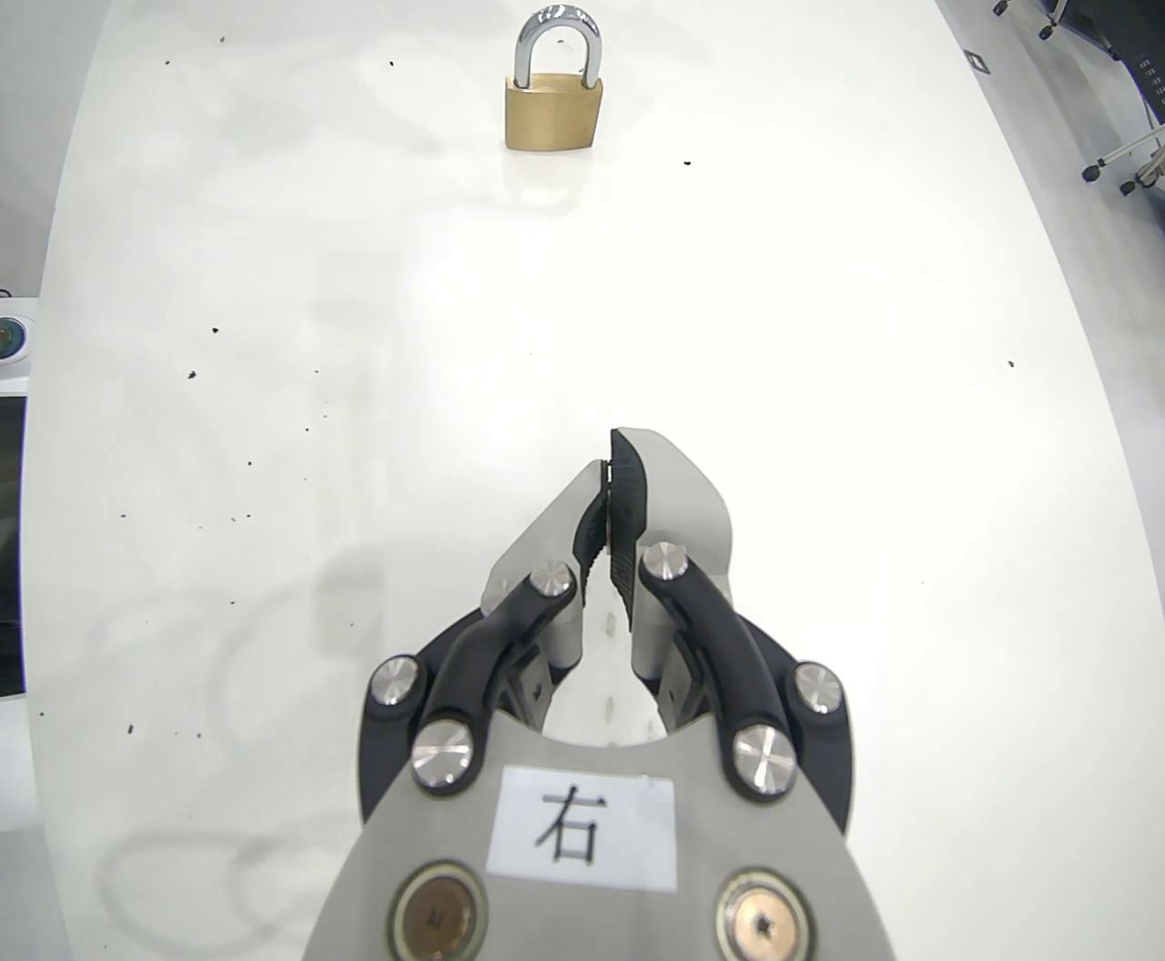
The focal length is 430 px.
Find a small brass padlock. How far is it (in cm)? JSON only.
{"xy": [555, 103], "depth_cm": 19.9}
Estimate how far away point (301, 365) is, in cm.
17.7
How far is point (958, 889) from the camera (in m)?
0.179
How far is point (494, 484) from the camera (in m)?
0.180
